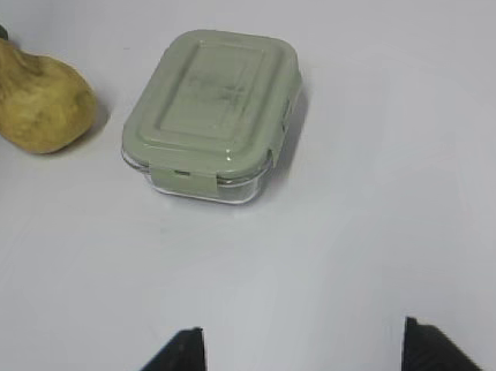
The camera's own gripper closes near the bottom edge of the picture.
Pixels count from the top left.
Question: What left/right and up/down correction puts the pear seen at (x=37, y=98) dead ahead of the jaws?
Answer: Slide 18.4 centimeters left and 0.3 centimeters up.

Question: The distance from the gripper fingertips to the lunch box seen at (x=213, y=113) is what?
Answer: Roughly 29.8 centimeters.

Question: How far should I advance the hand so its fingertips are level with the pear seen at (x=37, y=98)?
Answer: I'd say 31.9 centimeters.

